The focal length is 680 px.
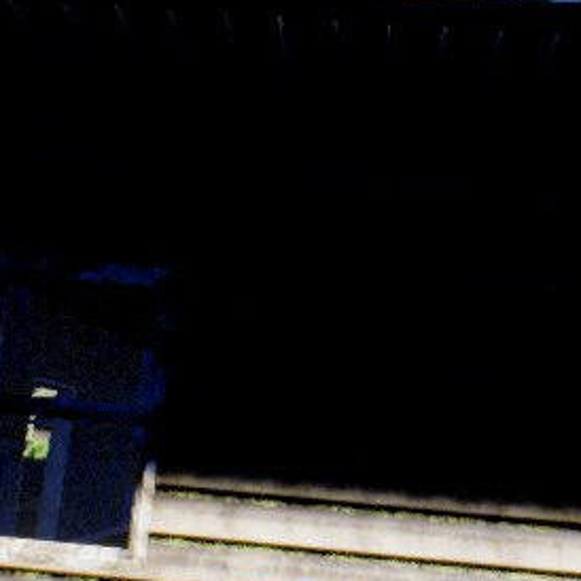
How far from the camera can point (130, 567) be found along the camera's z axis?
337 cm

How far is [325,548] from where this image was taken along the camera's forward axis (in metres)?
3.31

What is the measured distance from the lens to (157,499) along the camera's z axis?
11.3 ft

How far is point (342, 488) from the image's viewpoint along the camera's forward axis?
3376 millimetres

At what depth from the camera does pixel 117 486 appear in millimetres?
11366

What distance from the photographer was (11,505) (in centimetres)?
792

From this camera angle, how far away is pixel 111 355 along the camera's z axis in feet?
35.5

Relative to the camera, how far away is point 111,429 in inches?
431

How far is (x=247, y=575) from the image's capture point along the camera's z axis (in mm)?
3315
